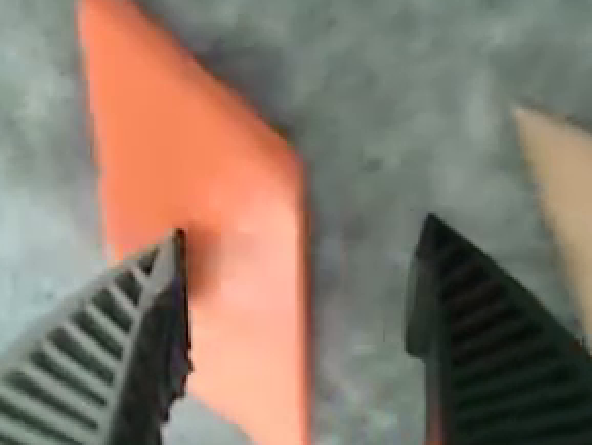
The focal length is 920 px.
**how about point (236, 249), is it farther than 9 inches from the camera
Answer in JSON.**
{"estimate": false}

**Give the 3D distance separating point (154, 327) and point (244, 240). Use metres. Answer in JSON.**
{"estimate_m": 0.020}

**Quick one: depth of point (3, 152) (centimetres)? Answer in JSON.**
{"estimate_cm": 12.7}

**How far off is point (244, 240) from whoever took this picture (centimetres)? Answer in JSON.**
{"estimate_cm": 12.4}

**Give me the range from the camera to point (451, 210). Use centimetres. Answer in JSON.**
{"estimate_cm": 12.9}

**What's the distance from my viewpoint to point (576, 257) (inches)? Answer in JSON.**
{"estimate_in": 5.0}

